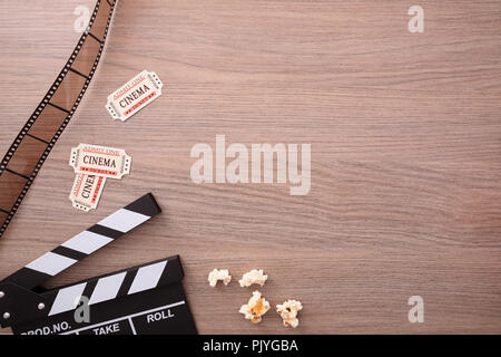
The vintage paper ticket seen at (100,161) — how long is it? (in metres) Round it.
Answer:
Approx. 0.06 metres.
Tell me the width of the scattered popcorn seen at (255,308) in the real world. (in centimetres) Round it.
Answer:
Approx. 3 centimetres.
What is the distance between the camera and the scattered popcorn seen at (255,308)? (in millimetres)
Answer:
Approx. 405 millimetres.
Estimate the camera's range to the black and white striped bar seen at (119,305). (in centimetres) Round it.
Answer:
Approx. 41 centimetres.
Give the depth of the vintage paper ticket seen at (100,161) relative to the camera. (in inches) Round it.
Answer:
Approx. 16 inches.
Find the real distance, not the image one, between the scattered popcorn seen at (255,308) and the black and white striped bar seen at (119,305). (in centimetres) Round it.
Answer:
Approx. 14 centimetres.
